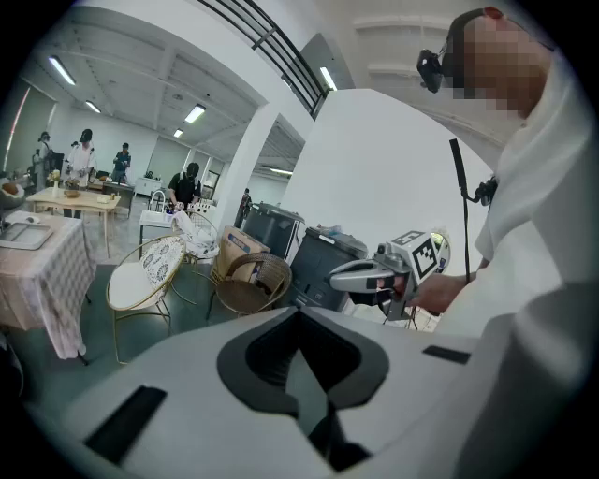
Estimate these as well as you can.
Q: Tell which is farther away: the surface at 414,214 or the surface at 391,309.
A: The surface at 414,214.
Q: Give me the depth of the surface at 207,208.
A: 4.03 meters.
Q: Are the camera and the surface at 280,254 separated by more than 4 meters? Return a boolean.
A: False
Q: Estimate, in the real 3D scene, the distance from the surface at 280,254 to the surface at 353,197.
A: 1.19 meters.
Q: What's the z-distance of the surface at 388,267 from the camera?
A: 0.21 meters.
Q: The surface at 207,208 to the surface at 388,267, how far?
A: 5.02 meters.
